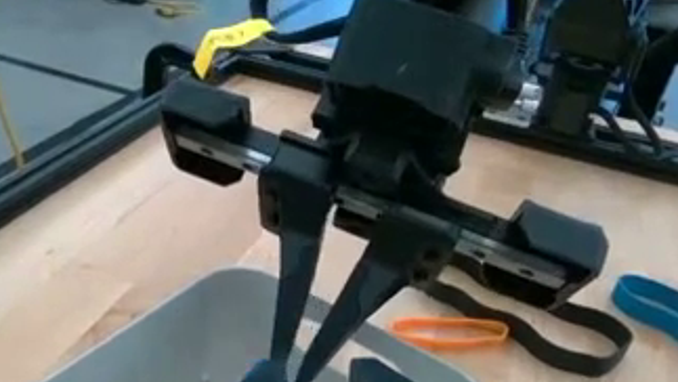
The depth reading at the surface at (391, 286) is 262 millimetres.
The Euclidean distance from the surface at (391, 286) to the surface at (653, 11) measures 1074 millimetres.
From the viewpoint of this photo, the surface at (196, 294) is 301 millimetres away.
